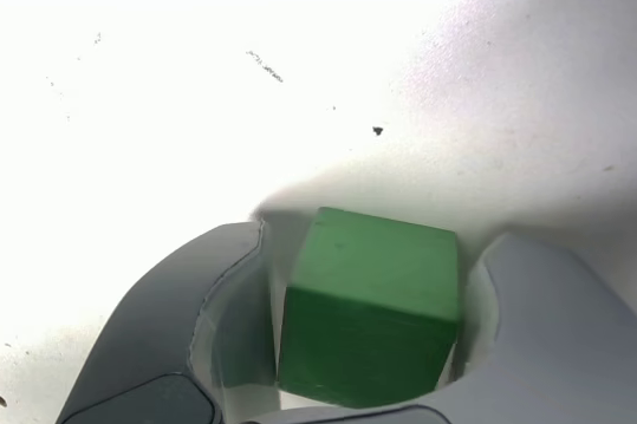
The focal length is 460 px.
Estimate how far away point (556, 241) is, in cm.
12.4
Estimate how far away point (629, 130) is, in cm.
10.5
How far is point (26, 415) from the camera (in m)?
0.273
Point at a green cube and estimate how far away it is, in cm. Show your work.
Pixel: (371, 304)
Opposite edges: (286, 297), (457, 330)
Span in the image = √((457 - 286)² + (330 - 297)²) = 174 px
Physical span ≈ 3.8 cm
Depth = focal length · physical span / span in the image = 460 · 3.8 / 174 = 10.0 cm
